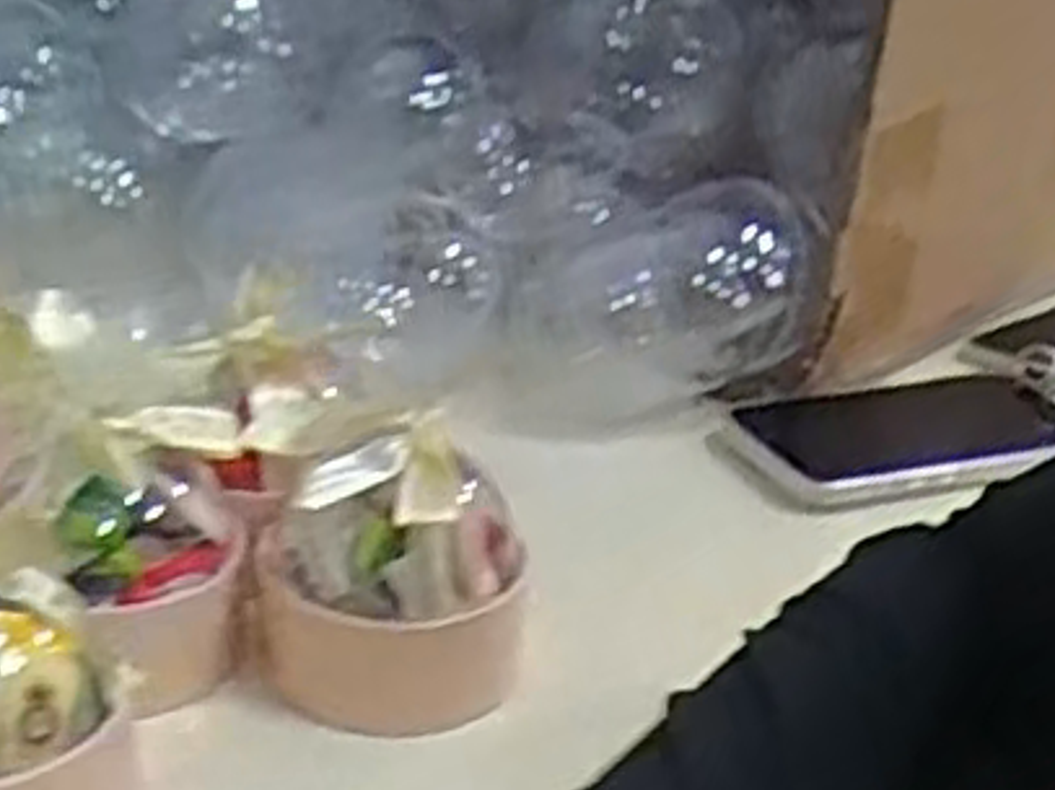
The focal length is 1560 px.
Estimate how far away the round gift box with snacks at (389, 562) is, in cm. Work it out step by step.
Endpoints: (396, 427), (396, 737)
Actual size: about 9.7 cm
Size in the image = 737 - 427 = 310 px
Depth = focal length * actual size / size in the image = 1560 * 9.7 / 310 = 48.8 cm
